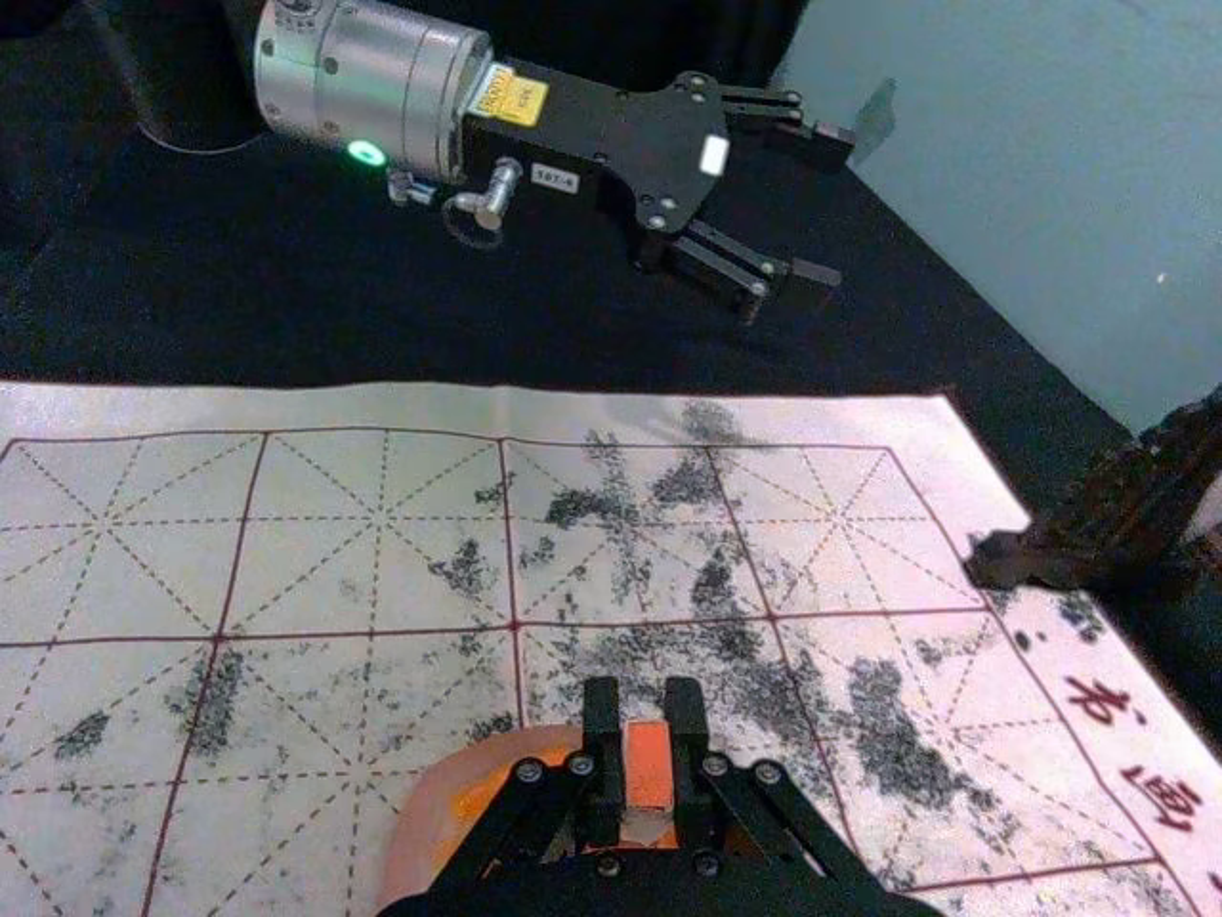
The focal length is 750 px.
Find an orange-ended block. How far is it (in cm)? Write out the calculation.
Position in the image: (646, 746)
Opposite edges: (647, 720), (650, 806)
Span in pixels = sqrt((650 - 647)^2 + (806 - 720)^2) = 86 px
True span: about 1.6 cm
Depth = focal length * true span / span in pixels = 750 * 1.6 / 86 = 14.0 cm
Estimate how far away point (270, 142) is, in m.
0.55
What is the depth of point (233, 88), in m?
0.28
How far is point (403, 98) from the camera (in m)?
0.27
